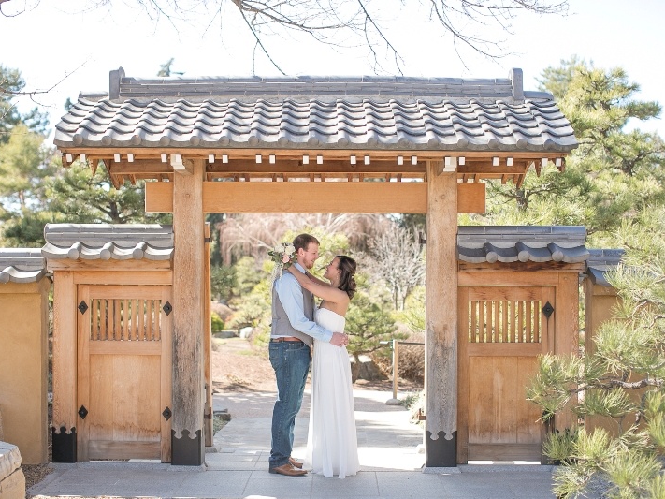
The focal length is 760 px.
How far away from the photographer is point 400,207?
5902mm

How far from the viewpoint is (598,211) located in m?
9.35

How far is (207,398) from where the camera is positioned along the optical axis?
670 centimetres

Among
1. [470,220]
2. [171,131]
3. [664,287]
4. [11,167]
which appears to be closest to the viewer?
[664,287]

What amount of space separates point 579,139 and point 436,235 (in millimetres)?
5843

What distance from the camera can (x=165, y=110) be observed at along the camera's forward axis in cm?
588

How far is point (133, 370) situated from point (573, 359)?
11.1 ft

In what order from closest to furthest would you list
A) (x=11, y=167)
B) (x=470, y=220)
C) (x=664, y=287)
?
(x=664, y=287) → (x=470, y=220) → (x=11, y=167)

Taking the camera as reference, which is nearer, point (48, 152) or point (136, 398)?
point (136, 398)

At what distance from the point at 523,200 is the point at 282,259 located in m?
4.98

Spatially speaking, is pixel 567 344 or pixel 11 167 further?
pixel 11 167

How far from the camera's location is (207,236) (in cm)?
622

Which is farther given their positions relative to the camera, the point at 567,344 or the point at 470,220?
the point at 470,220

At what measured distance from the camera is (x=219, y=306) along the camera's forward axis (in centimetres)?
2325

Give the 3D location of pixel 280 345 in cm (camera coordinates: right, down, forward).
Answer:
(-39, 72, 569)

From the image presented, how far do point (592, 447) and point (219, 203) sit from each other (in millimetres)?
3328

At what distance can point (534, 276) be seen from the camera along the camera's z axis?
5917 millimetres

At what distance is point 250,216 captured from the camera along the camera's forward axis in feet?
77.0

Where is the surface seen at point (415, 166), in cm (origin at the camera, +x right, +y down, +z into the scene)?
(68, -68, 627)

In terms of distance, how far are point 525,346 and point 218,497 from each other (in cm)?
257

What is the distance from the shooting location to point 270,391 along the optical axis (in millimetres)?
14157

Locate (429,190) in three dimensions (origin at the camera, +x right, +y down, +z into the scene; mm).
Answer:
(742, -450, 5835)

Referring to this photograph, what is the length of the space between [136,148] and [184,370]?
1701mm
